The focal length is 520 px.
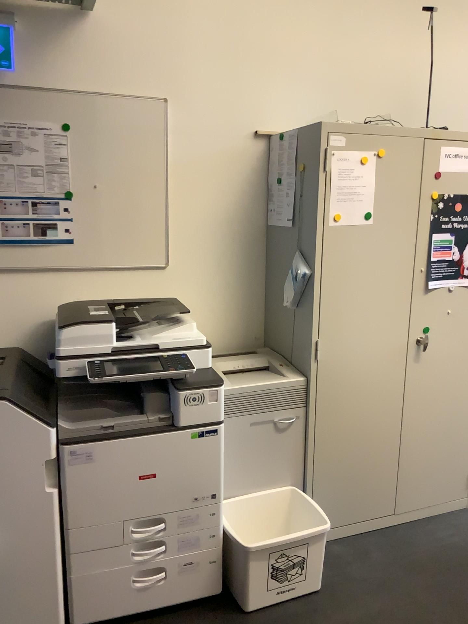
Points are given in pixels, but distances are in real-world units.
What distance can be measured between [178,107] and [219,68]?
0.89 feet

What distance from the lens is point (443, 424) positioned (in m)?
2.61

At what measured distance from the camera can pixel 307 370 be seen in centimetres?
227

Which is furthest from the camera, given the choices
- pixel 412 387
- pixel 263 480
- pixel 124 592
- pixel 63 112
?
pixel 412 387

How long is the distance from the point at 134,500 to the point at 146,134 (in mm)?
1530

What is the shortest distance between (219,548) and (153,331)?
2.94 feet

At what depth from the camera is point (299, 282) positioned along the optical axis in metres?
2.24

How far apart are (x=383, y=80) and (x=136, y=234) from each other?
1.52m

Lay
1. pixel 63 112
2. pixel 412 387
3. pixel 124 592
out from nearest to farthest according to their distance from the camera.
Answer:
pixel 124 592 < pixel 63 112 < pixel 412 387

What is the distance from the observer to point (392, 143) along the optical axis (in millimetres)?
2191

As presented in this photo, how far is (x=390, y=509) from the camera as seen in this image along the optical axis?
8.48ft

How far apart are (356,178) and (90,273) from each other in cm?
123

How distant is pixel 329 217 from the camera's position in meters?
2.16

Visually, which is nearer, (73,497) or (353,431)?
(73,497)

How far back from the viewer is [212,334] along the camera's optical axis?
2.64 metres

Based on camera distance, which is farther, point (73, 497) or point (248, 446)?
point (248, 446)

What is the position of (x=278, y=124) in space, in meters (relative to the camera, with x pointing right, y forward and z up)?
(0.22, 2.54, 0.89)

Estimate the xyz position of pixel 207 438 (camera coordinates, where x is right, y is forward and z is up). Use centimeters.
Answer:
(-10, 192, -50)

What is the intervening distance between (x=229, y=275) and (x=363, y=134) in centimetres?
91

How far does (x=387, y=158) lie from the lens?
220cm

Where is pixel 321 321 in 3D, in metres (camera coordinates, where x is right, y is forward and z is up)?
(0.38, 2.24, -0.07)

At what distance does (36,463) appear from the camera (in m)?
1.74

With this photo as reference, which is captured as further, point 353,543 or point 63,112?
point 353,543
